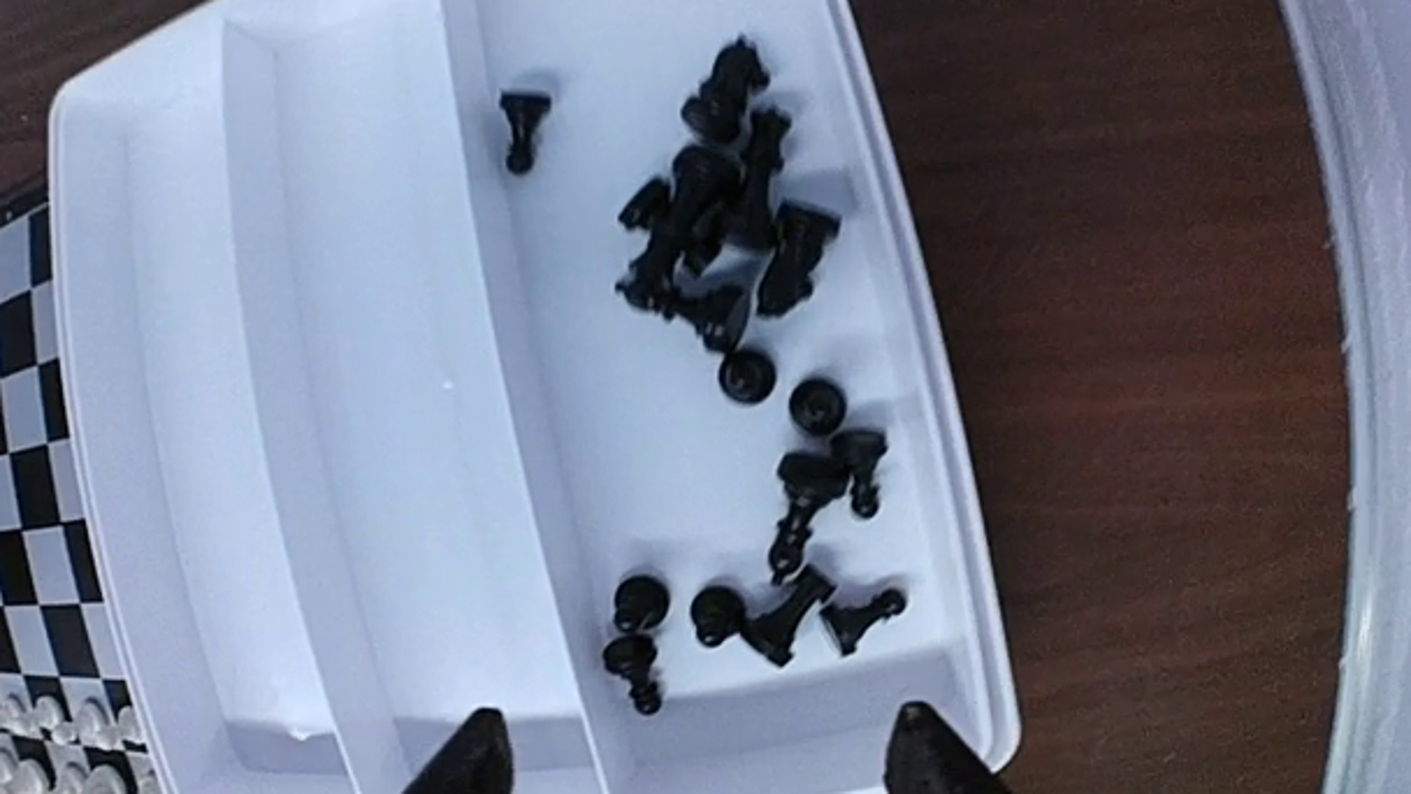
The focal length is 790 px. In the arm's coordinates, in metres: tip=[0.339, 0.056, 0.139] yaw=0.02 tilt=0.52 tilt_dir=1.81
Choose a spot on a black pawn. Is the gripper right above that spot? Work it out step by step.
Black pawn: at (845, 623)
Going straight down, the gripper lands at: (755, 560)
Offset right in the image ≈ 0.025 m
Offset up in the image ≈ -0.016 m
Image right, in the arm's axes = (cos(yaw), sin(yaw)) = (cos(0.02), sin(0.02)) = (1.000, 0.020)
Image up, in the arm's axes = (-sin(yaw), cos(yaw)) = (-0.020, 1.000)
Move = offset right × image right + offset up × image up = 0.025 × (1.000, 0.020) + (-0.016) × (-0.020, 1.000) = (0.025, -0.015) m
Goal = tip + move = (0.339, 0.056) + (0.025, -0.015) = (0.364, 0.041) m
Length of the move = √(0.025² + (-0.015)²) = 0.029 m
Lined up (within 0.02 m)? 0.029 ≥ 0.02, so no
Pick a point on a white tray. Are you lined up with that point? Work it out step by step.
White tray: at (386, 437)
Going straight down, the gripper lands at: (755, 560)
Offset right in the image ≈ -0.112 m
Offset up in the image ≈ 0.035 m
Image right, in the arm's axes = (cos(yaw), sin(yaw)) = (cos(0.02), sin(0.02)) = (1.000, 0.020)
Image up, in the arm's axes = (-sin(yaw), cos(yaw)) = (-0.020, 1.000)
Move = offset right × image right + offset up × image up = -0.112 × (1.000, 0.020) + 0.035 × (-0.020, 1.000) = (-0.113, 0.033) m
Goal = tip + move = (0.339, 0.056) + (-0.113, 0.033) = (0.226, 0.089) m
Length of the move = √((-0.113)² + 0.033²) = 0.118 m
Lined up (within 0.02 m)? 0.118 ≥ 0.02, so no
